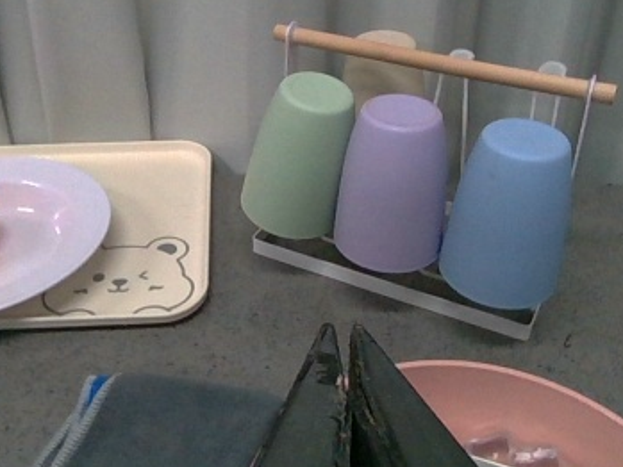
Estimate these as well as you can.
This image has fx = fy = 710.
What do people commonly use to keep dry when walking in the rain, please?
An umbrella or raincoat
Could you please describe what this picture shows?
A dark gripper points over a grey surface holding a rack of upside-down colorful cups, a cream tray with a plate on it, a folded cloth and a pink bowl.
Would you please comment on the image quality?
The picture is slightly soft and grainy, but the main objects are easy to make out.
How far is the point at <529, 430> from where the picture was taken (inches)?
about 14.2 inches
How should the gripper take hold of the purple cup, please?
Gently, by its sides
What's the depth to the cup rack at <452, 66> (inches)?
about 19.9 inches
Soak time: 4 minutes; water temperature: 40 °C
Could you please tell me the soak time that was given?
4 minutes
